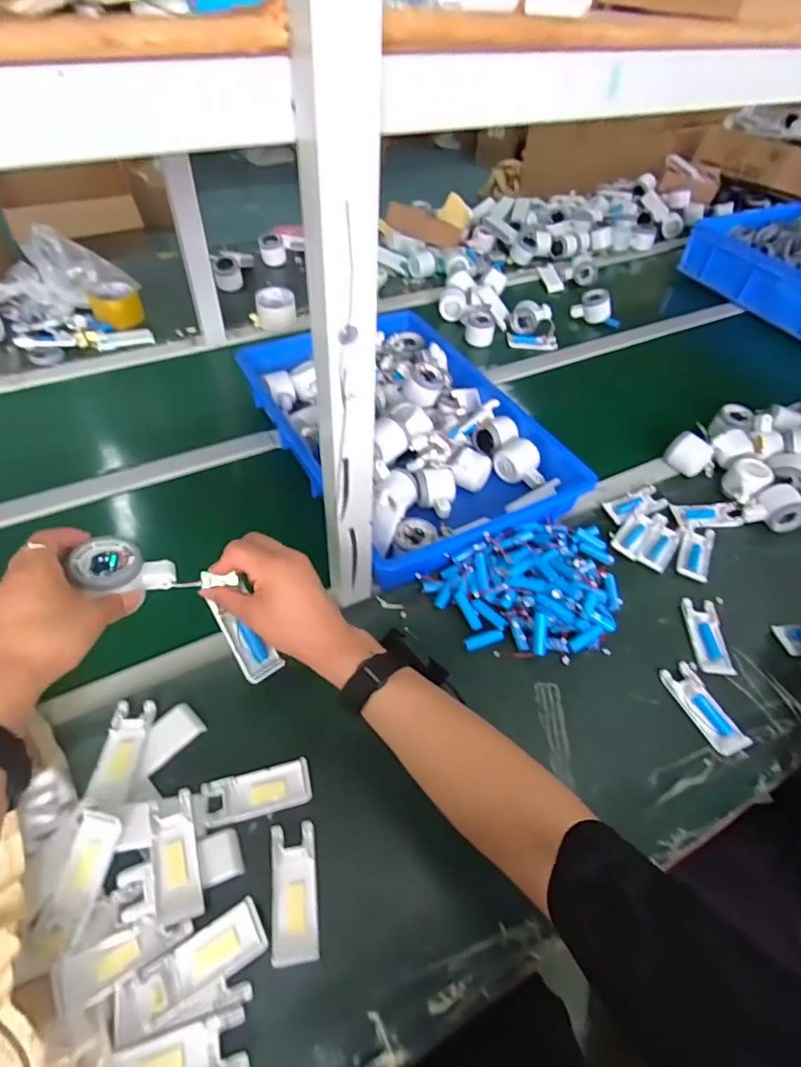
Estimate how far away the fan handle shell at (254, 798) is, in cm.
53.6
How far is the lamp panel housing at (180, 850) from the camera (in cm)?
48.5
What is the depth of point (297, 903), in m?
0.478
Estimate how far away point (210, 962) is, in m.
0.432
